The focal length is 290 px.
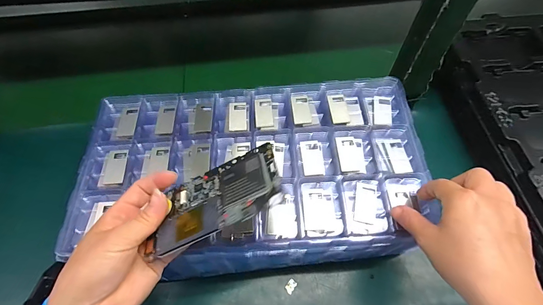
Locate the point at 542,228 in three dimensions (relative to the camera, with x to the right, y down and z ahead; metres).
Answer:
(0.328, 0.092, 0.357)

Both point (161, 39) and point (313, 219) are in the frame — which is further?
point (161, 39)

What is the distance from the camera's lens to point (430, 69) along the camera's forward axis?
426 mm

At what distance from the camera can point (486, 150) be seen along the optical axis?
427 mm

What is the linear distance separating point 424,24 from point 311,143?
21.9cm

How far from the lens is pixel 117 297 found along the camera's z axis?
22.4 centimetres

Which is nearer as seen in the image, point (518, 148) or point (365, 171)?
point (365, 171)

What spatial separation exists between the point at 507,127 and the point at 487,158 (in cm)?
4.8

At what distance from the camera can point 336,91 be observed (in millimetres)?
384

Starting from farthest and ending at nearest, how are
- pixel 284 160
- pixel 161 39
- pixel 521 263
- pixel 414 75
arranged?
pixel 161 39 > pixel 414 75 > pixel 284 160 > pixel 521 263

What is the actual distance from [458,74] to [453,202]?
335 mm

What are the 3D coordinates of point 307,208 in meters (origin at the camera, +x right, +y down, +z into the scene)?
(0.038, 0.059, 0.308)

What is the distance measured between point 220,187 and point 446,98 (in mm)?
451

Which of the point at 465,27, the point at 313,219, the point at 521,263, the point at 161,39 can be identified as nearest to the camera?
the point at 521,263

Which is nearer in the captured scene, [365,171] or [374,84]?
[365,171]

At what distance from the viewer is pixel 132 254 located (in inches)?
9.18

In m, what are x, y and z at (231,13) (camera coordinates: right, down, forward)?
(-0.097, -0.343, 0.726)

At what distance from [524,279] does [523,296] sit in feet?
0.040

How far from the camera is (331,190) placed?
0.322 metres

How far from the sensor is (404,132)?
0.357 m

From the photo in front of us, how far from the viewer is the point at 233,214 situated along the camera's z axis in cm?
22.3

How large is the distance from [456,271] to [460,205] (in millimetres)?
52

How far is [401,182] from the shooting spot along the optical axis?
33.1 cm
